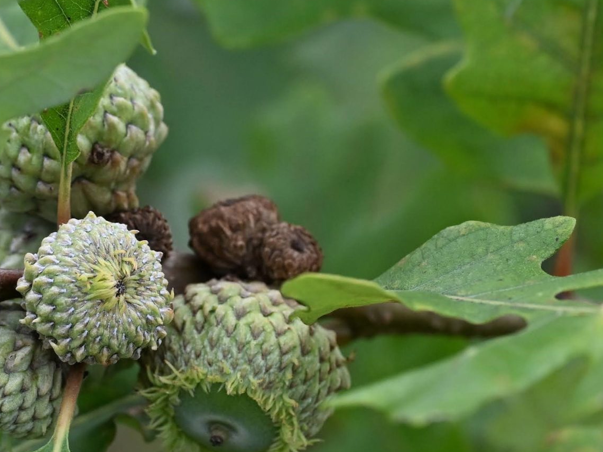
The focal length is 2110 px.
how wide the brown acorn at pixel (x=232, y=233) is? No need to be exact.
0.01 m
Quick one: depth of the brown acorn at pixel (x=232, y=233)? No need to be exact.
0.28 m
